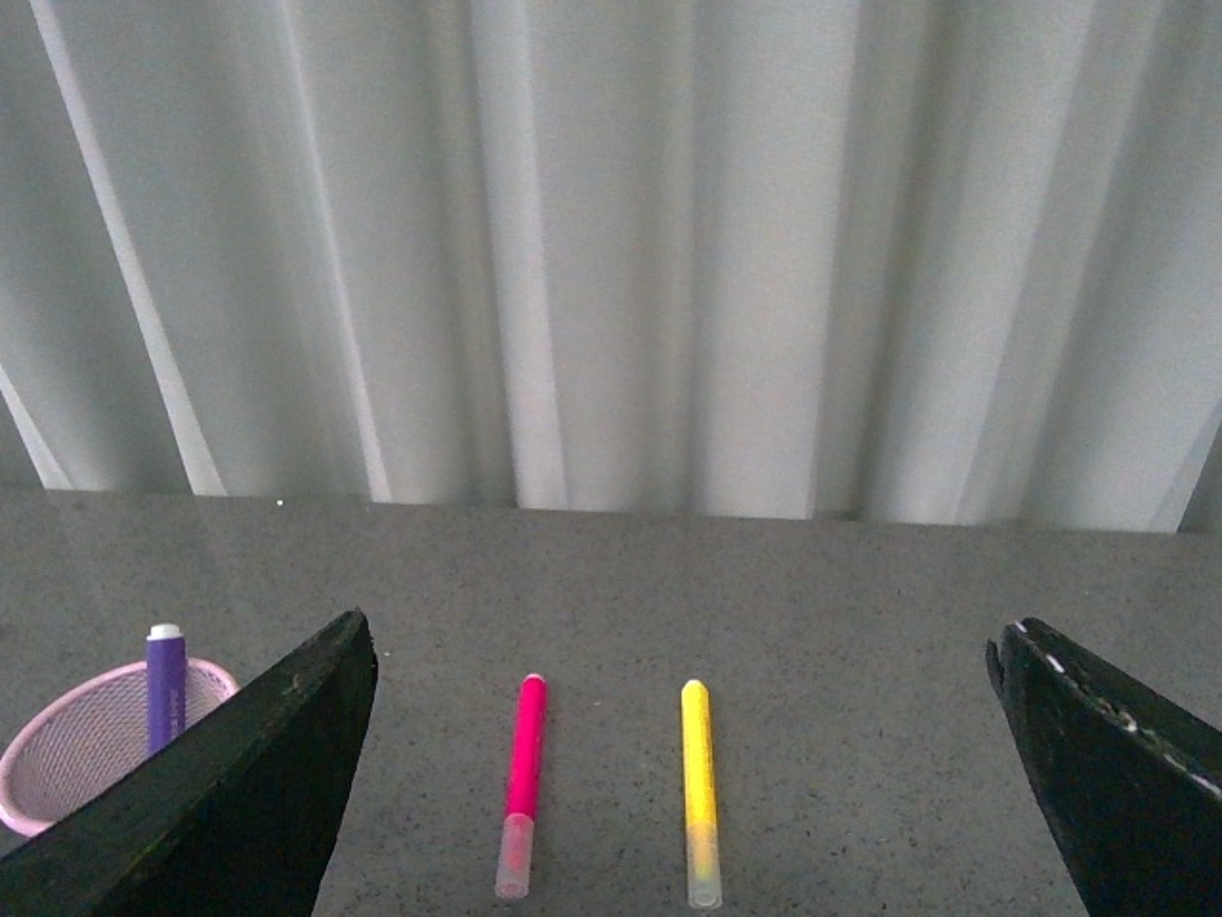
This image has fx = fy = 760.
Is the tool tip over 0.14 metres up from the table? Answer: yes
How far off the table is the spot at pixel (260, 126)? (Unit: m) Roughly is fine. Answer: Its height is 0.31 metres.
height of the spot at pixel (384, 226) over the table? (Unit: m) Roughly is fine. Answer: Its height is 0.24 metres.
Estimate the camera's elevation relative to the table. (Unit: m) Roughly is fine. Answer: The camera is at 0.35 metres.
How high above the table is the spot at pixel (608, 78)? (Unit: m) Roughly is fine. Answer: Its height is 0.33 metres.
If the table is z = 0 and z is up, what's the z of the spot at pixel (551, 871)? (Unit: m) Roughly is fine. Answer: It's 0.00 metres up.
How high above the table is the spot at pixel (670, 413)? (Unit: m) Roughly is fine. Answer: It's 0.08 metres up.
